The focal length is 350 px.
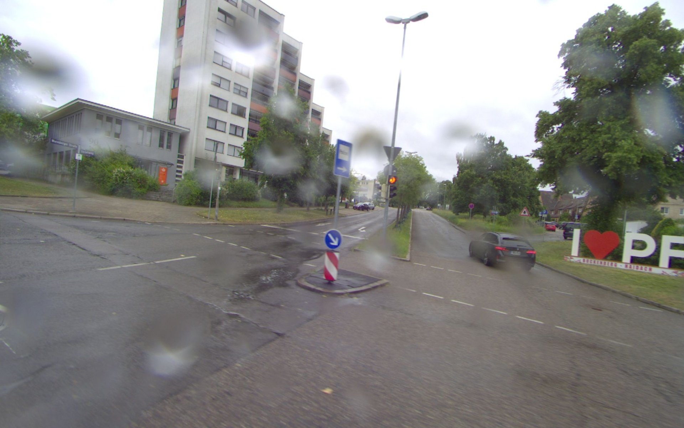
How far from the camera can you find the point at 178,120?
4532cm

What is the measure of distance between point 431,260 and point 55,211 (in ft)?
54.6

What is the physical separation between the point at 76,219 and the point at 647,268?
998 inches

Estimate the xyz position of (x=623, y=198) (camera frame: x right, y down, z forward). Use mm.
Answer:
(17683, -1530, 22171)

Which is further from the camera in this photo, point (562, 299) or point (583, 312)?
point (562, 299)

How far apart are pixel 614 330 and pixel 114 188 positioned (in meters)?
32.2

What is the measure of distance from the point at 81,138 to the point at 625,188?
154ft

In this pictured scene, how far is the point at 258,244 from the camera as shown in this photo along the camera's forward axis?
1389 cm

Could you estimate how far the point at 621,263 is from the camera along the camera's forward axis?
17195mm

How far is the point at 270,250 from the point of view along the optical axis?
12809mm

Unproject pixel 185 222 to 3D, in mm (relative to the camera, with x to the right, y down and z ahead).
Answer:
(-8442, -66, 18807)

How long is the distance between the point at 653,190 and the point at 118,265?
26302 mm

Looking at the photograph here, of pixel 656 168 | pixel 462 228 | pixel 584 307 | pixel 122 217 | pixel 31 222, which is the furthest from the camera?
pixel 462 228

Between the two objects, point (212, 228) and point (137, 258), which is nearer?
point (137, 258)

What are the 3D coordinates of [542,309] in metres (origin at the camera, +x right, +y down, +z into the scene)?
(4.72, 1.96, 8.34)

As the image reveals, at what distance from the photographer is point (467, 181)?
57625mm

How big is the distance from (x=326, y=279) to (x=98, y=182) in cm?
3083

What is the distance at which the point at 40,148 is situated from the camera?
1653 inches

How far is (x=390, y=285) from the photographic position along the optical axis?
29.8 ft

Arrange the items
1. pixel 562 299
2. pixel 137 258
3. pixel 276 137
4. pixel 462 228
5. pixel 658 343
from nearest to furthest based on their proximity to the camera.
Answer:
pixel 658 343 < pixel 137 258 < pixel 562 299 < pixel 276 137 < pixel 462 228

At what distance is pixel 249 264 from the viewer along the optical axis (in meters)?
9.58

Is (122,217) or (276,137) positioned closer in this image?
(122,217)

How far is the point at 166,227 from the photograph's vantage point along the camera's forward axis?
16.0 meters
